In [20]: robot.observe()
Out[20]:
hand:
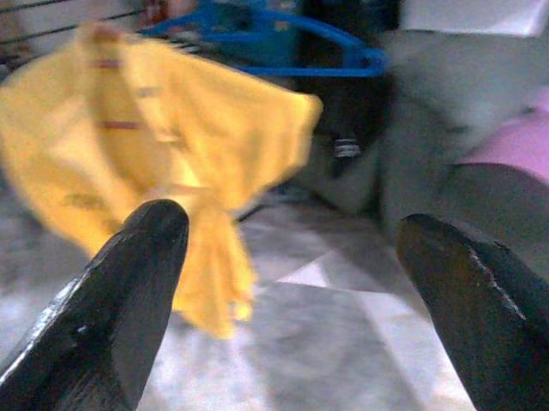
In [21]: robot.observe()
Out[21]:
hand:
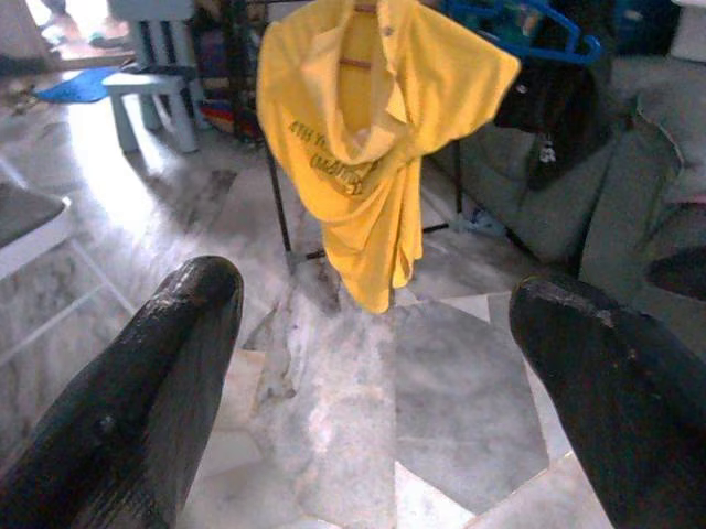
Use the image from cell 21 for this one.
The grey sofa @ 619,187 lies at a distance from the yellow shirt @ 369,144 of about 24.0 in.
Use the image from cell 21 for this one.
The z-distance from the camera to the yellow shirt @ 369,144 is 26.4 in.
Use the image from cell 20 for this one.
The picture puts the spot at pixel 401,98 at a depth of 32.2 in.
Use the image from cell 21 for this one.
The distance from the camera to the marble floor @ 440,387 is 38.2 in.
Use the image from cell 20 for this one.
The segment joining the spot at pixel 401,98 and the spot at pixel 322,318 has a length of 22.7 in.
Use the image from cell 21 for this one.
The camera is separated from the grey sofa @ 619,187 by 37.4 in.
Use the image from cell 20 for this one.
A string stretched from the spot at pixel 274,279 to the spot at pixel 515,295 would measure 37.4 in.
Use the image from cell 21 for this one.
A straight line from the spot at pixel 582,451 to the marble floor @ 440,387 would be 36.9 in long.
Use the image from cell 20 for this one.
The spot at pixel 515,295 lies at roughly 2.4 in from the camera.
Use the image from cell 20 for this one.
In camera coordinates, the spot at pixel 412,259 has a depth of 3.7 in.
